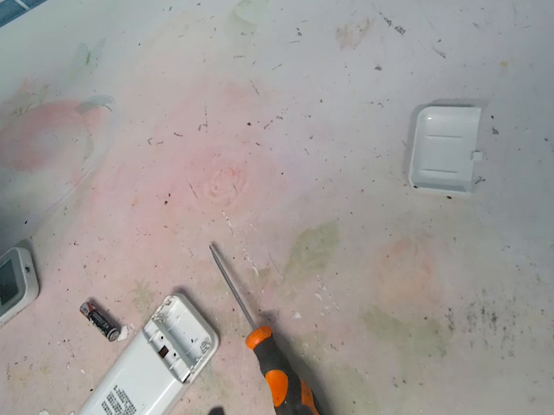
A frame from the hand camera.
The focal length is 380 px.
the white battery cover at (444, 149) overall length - 5.6 centimetres
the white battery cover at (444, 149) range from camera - 25.4 centimetres
